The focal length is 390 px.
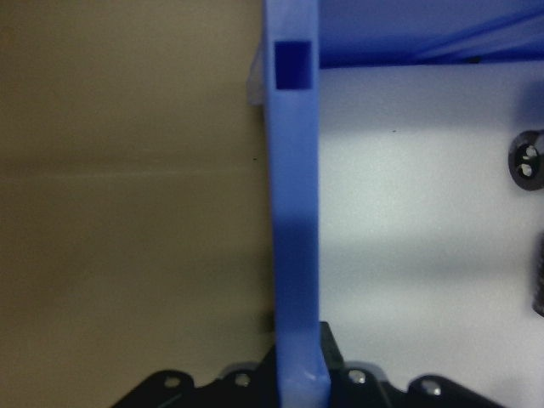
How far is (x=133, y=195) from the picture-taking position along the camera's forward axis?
0.250 meters

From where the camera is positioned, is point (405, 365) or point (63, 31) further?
point (405, 365)

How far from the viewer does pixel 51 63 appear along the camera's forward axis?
227mm

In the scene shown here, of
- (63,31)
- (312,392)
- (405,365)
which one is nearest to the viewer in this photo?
(312,392)

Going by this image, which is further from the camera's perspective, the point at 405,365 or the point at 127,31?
the point at 405,365

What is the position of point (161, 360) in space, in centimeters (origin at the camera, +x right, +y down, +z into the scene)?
(-8.1, 11.2, 27.9)

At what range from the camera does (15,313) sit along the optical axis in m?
0.262

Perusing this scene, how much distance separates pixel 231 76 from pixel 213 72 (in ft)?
0.035

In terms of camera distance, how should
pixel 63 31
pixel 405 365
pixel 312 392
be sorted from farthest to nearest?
pixel 405 365
pixel 63 31
pixel 312 392

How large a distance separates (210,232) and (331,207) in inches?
3.22

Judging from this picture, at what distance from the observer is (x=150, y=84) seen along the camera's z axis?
23.5 centimetres

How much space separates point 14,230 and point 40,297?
0.048m

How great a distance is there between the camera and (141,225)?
255 mm

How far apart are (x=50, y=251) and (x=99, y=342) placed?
72mm

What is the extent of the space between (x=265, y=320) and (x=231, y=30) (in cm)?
19.3

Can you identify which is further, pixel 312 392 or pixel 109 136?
pixel 109 136

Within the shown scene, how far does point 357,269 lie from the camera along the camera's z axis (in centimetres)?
27.3

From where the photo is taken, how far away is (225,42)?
234 millimetres

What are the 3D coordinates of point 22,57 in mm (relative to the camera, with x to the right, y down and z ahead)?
(-146, -84, 225)

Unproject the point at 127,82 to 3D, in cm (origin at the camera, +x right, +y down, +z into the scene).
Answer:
(-8.8, -7.2, 23.3)

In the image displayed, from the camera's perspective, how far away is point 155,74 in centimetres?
23.4

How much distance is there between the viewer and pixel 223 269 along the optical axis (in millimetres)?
267

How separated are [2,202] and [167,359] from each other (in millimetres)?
149
